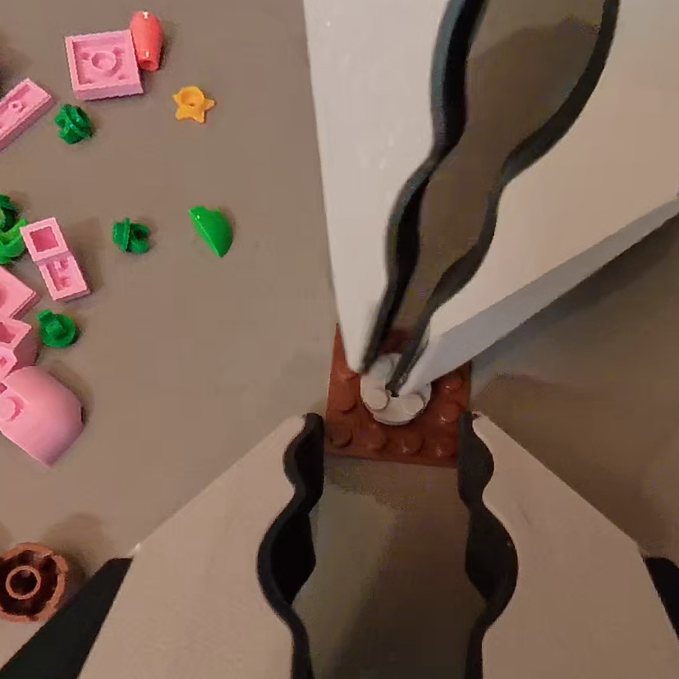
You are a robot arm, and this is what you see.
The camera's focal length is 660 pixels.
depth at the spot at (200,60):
200 mm
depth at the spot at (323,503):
146 mm
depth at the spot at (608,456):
150 mm
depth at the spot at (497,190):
107 mm
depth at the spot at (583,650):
71 mm
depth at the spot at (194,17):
206 mm
